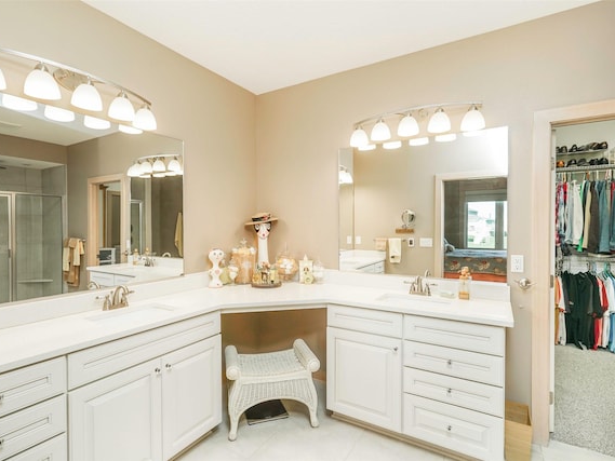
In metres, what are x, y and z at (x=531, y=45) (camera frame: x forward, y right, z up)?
(2.08, 1.35, 1.12)

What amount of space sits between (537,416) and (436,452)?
674 millimetres

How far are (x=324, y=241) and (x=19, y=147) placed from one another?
6.76 feet

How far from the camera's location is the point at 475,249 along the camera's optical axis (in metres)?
2.27

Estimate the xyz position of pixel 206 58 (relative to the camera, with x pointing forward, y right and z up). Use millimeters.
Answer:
(2475, -754, 1284)

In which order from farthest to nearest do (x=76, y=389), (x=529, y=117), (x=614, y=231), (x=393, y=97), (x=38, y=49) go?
1. (x=614, y=231)
2. (x=393, y=97)
3. (x=529, y=117)
4. (x=38, y=49)
5. (x=76, y=389)

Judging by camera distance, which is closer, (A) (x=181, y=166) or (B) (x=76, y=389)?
(B) (x=76, y=389)

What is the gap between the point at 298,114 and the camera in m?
2.93

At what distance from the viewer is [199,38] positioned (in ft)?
7.23

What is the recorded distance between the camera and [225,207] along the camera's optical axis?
2815 mm

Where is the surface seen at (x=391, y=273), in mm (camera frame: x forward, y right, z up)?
(2540, 630, -325)

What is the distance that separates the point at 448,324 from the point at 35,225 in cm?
226

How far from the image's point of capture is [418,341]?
195 cm

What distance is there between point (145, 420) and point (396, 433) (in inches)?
57.7

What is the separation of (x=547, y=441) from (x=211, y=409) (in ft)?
6.68

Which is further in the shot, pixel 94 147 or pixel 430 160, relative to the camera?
pixel 430 160

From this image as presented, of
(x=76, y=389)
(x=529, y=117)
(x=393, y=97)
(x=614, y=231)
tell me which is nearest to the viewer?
(x=76, y=389)

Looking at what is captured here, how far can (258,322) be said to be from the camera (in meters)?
3.12

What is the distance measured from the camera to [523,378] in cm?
213

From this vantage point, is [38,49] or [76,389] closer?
[76,389]

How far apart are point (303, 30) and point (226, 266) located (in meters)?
1.85

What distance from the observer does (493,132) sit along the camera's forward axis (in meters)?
2.19

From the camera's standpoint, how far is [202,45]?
2296mm
